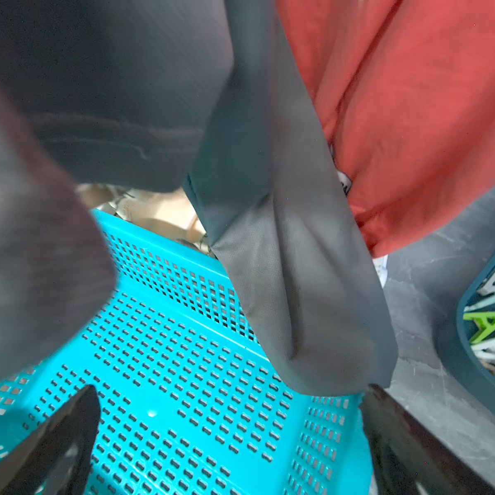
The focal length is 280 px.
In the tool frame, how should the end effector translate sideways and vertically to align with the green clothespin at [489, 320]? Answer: 268 millimeters to the right; 109 millimeters down.
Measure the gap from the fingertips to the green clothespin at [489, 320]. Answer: 333 millimeters.
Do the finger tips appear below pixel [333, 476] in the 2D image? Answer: No.
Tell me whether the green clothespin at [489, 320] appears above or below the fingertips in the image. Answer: Above.
